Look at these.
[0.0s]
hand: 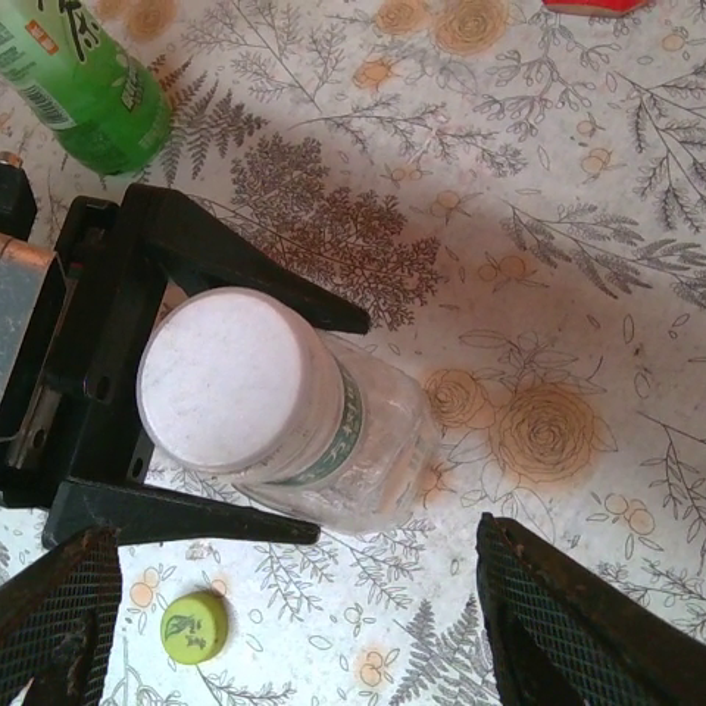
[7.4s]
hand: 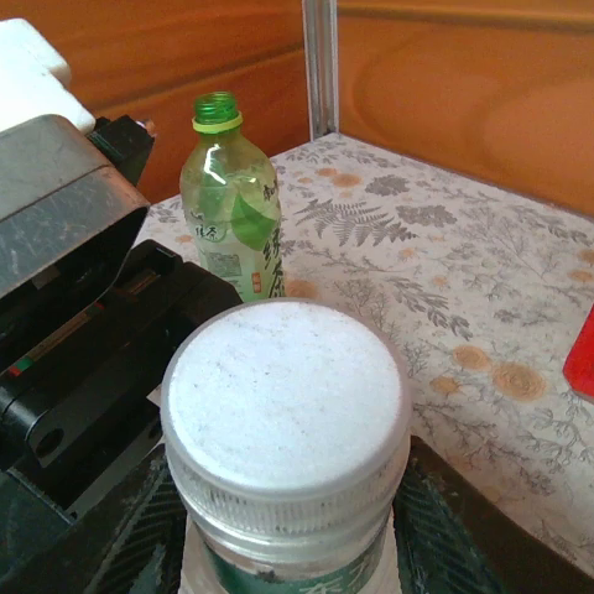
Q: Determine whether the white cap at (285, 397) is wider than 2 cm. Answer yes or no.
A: Yes
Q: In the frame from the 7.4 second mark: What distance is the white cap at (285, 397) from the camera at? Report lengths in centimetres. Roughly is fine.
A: 7
